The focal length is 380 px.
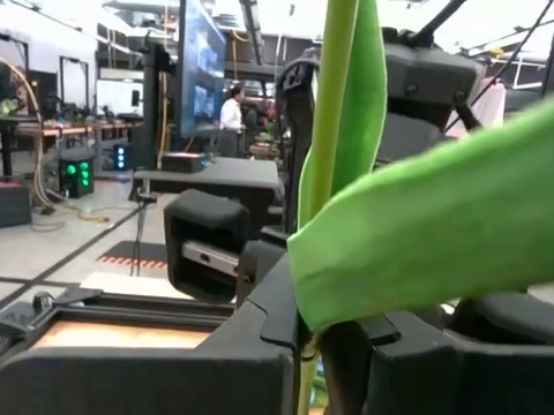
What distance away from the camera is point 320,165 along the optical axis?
8.5cm

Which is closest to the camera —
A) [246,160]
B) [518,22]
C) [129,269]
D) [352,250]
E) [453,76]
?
[352,250]

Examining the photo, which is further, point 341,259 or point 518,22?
point 518,22

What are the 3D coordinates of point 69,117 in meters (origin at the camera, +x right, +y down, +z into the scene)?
(-2.546, -1.112, 4.523)

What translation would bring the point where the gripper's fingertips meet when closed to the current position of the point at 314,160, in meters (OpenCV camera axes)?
(0.000, -0.031, -0.024)

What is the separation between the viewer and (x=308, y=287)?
2.98 inches

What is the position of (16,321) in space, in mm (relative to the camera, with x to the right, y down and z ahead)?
(-377, 164, 527)

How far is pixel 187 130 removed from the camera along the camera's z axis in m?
1.17

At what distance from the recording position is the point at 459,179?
0.191 feet

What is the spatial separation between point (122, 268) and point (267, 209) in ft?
6.62

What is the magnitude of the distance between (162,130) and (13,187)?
2.99 meters

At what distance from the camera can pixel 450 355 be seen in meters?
0.04

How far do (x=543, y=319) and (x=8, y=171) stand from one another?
4651 millimetres

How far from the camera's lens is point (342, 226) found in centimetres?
7.1

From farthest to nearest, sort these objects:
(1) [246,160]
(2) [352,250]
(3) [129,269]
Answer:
1. (3) [129,269]
2. (1) [246,160]
3. (2) [352,250]

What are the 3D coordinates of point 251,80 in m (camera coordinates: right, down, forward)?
(-0.306, -1.478, 4.339)

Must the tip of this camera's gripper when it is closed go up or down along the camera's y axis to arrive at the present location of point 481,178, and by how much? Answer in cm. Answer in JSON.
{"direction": "up", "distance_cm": 2.5}

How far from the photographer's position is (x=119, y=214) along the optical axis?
4055mm

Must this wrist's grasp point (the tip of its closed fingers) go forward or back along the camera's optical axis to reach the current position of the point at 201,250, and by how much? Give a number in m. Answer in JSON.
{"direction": "forward", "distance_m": 0.086}

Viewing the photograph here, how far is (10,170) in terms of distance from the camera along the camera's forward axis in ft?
12.55

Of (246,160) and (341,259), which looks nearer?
(341,259)

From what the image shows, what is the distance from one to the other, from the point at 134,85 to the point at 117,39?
0.64m

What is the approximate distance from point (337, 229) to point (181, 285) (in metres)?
0.16

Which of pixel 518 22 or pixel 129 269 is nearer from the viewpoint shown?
pixel 129 269

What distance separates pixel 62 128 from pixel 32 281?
2.42 metres

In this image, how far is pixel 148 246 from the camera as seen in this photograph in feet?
10.71

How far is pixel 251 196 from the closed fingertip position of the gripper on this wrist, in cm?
110.2
